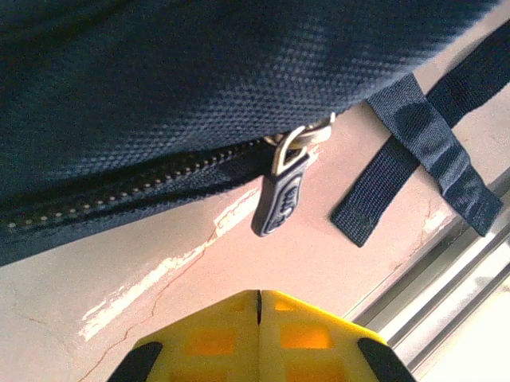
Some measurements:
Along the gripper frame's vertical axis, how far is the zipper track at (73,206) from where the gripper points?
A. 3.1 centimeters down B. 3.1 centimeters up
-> B
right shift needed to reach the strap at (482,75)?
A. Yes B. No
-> A
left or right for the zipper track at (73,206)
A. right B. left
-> B
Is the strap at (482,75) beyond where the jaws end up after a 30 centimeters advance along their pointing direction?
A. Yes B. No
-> B
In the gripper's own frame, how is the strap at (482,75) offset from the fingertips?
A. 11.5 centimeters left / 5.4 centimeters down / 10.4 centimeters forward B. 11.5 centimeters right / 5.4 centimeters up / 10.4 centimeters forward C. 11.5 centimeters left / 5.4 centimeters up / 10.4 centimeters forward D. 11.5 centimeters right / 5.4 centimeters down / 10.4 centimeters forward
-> B
